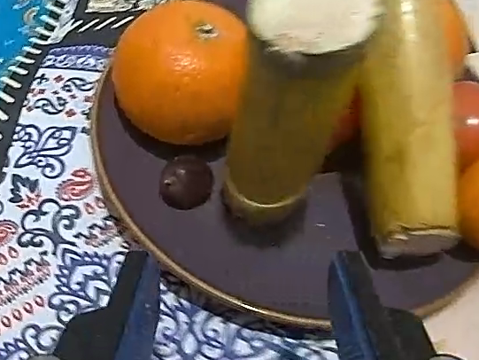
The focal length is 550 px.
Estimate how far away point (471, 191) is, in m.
0.191
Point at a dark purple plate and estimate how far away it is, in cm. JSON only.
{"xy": [308, 266], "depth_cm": 20.4}
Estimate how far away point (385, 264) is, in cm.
20.8
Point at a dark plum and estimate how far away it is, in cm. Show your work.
Location: (184, 182)
Edge pixels: (182, 209), (191, 155)
Apparent size = √((191 - 182)² + (209 - 155)²) = 55 px
True size ≈ 2.2 cm
Distance = focal length · true size / apparent size = 550 · 2.2 / 55 = 22.0 cm
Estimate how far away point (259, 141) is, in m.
0.167
